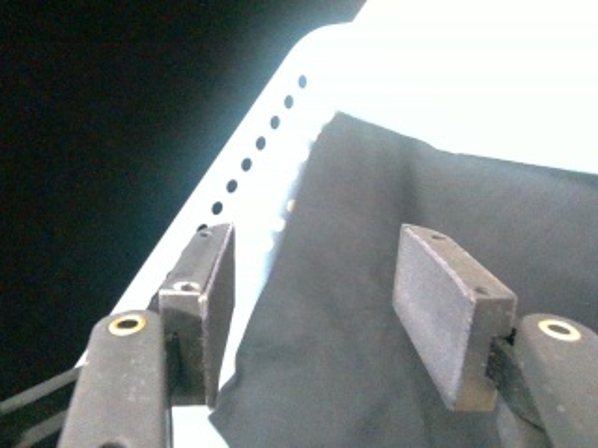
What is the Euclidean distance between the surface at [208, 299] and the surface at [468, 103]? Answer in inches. Around 7.2 inches.
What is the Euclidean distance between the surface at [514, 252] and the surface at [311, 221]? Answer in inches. Around 4.1 inches.
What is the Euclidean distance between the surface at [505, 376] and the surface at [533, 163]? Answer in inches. Around 6.4 inches.
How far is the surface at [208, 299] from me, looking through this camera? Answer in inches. Around 2.9 inches.
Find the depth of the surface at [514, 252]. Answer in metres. Around 0.186 metres.
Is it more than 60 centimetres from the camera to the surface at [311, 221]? No.
